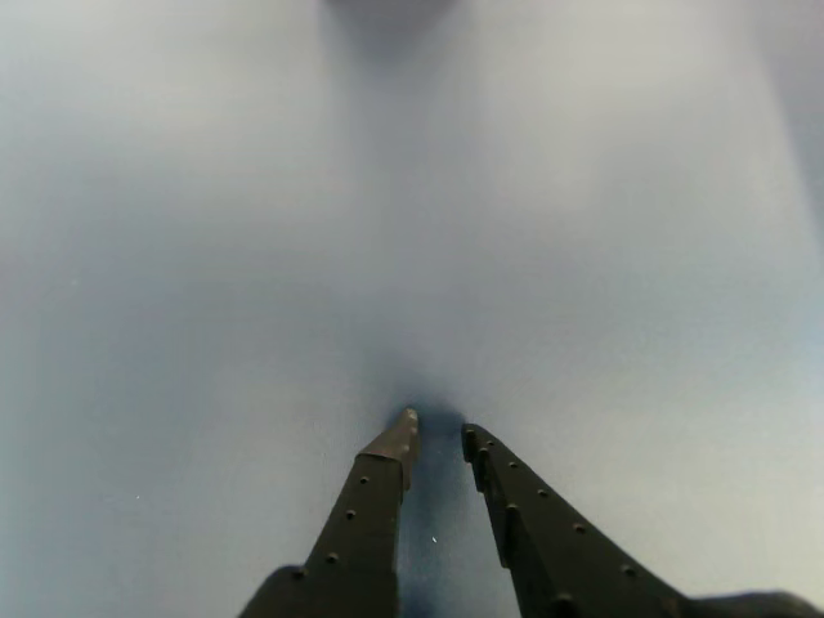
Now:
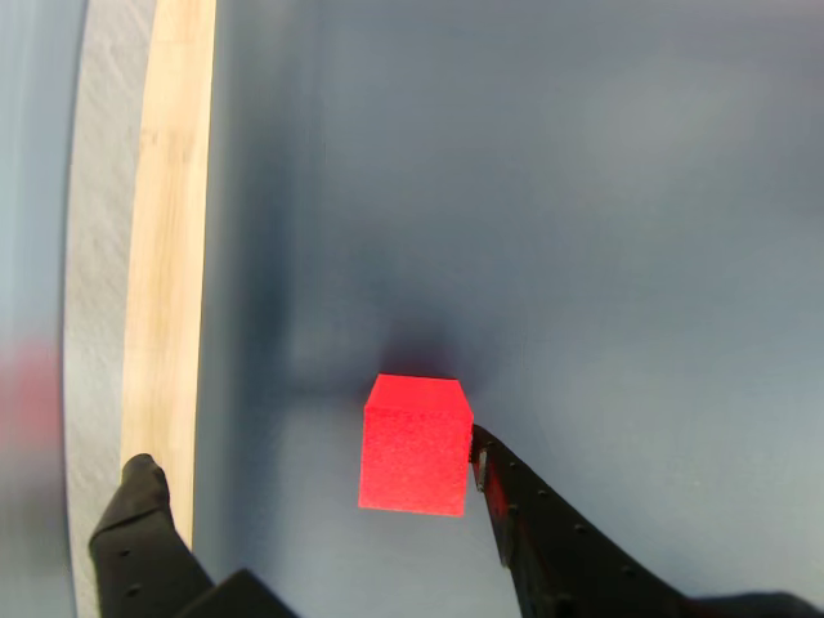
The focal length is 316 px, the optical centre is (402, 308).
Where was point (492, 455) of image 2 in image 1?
on the gripper
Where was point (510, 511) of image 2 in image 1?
on the gripper
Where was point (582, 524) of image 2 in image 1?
on the gripper
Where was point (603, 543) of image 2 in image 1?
on the gripper
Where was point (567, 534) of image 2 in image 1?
on the gripper
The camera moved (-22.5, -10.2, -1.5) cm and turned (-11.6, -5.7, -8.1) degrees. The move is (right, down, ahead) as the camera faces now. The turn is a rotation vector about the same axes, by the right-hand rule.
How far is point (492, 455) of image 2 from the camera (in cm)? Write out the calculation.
Same point in image 1: it moves with the camera, so can't triangulate
Estimated depth: about 9.9 cm
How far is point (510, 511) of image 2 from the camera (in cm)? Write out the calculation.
Same point in image 1: it moves with the camera, so can't triangulate
Estimated depth: about 8.1 cm
